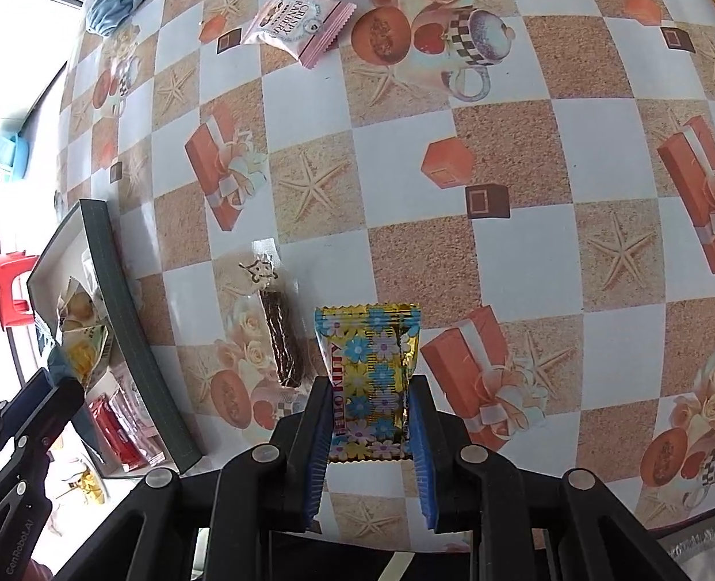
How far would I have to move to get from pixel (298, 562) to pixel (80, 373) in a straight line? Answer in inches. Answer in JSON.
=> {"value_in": 11.4}
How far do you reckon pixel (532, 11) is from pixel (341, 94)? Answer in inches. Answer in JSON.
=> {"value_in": 5.8}
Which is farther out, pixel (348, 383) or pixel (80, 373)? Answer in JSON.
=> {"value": "pixel (80, 373)"}
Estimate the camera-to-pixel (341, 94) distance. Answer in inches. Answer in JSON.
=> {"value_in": 8.3}
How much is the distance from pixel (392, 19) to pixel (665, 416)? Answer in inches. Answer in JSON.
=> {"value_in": 13.3}
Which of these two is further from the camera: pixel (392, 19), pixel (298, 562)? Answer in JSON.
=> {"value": "pixel (298, 562)"}
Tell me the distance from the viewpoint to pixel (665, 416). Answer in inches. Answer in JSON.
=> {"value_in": 6.6}
